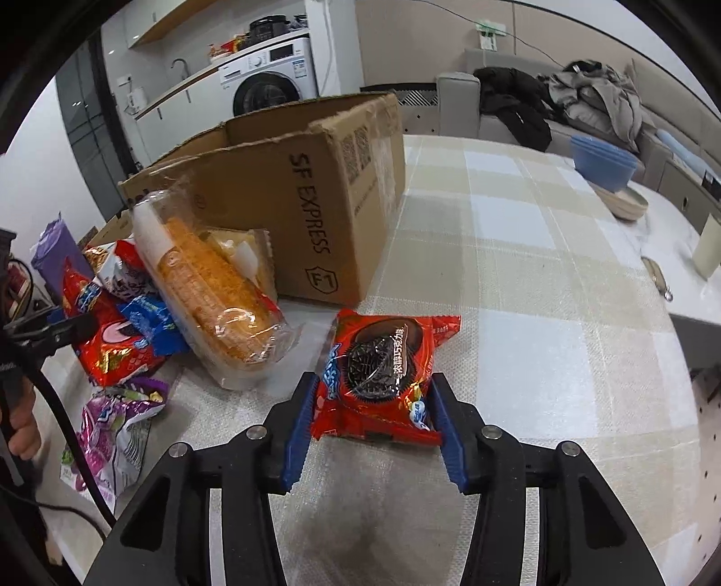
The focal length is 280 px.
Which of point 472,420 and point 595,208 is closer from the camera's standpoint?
point 472,420

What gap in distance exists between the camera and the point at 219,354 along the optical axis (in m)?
0.108

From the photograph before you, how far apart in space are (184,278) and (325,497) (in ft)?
0.407

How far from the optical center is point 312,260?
149mm

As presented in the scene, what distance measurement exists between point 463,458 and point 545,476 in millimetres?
28

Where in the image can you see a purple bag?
(117, 428)

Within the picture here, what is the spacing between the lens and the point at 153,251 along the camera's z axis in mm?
107

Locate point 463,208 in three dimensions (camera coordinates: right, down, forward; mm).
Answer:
(88, -103, 250)

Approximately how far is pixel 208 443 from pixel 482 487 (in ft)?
0.474

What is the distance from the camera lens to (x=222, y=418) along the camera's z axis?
0.137 m

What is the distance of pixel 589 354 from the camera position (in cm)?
13.8

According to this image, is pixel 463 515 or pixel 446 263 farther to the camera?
pixel 446 263

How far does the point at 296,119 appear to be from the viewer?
23.0 cm

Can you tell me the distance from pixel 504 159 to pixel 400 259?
0.299m

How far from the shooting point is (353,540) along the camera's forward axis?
94mm

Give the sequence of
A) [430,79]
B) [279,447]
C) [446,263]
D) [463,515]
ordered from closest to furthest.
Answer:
[279,447]
[463,515]
[446,263]
[430,79]

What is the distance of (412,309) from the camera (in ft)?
0.578

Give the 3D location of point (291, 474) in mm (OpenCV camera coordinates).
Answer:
(-24, 46, 67)
